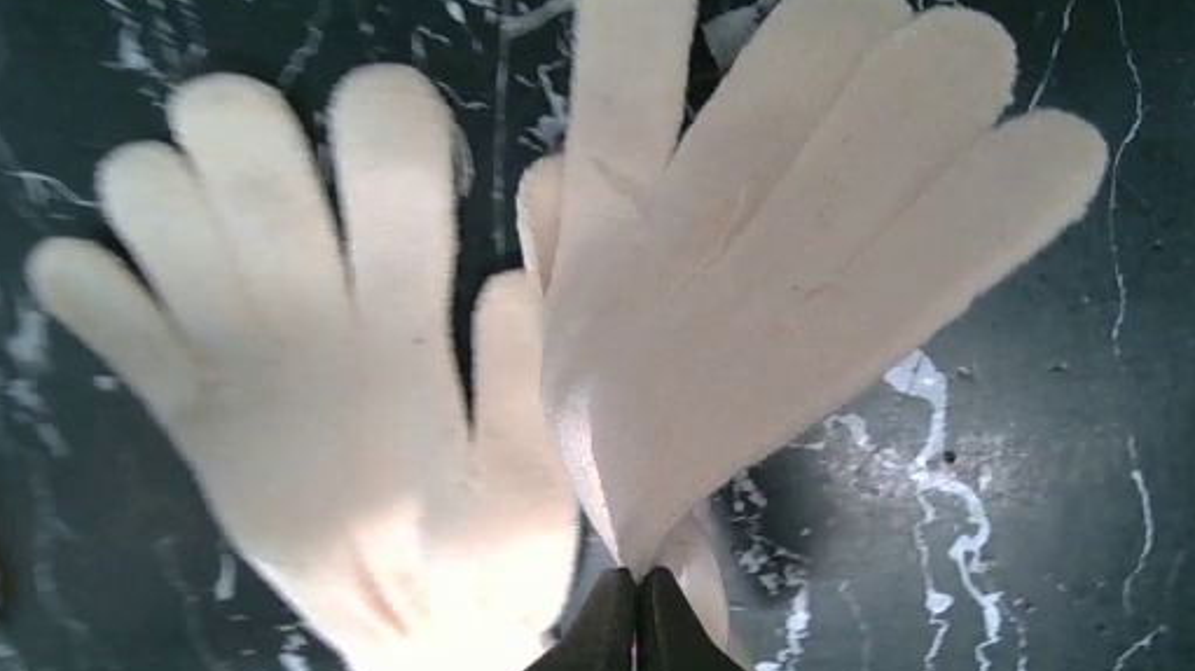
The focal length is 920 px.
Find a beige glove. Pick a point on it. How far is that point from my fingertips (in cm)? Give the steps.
Where the fingertips would meet: pixel (641, 591), depth ≈ 14.9 cm
Beige glove: pixel (288, 356), depth ≈ 25.6 cm
Forward = object depth - fingertip depth = 25.6 - 14.9 = 10.7 cm
Right of the fingertips ≈ -10.0 cm
Down from the fingertips ≈ -5.1 cm
Distance = √(forward² + right² + down²) = √(10.7² + (-10.0)² + (-5.1)²) = 15.5 cm
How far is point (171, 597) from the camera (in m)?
0.311
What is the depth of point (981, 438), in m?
0.238
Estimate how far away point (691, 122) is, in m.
0.208
